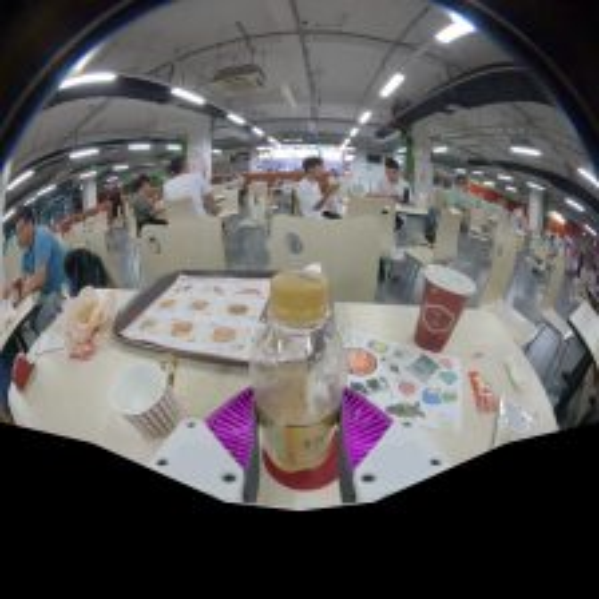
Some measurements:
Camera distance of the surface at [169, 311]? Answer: 422 millimetres.
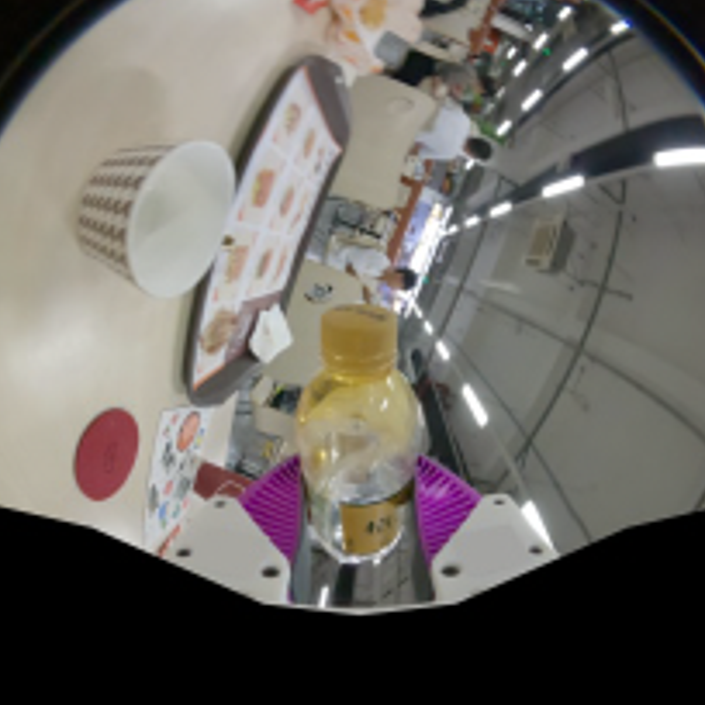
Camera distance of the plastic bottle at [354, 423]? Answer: 99 millimetres.
